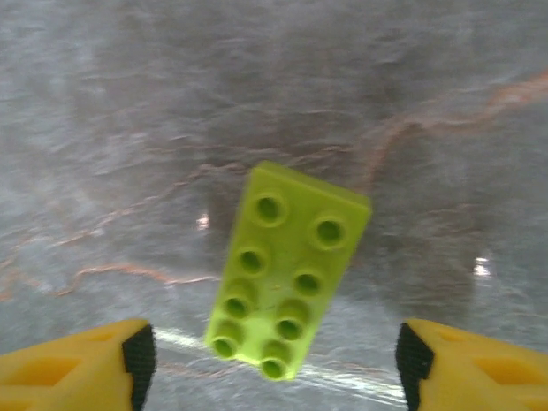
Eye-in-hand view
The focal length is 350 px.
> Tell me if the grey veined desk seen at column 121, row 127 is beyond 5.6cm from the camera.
Yep
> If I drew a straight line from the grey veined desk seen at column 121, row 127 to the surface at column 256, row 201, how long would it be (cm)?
5.0cm
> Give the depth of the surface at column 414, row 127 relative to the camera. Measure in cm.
8.5cm
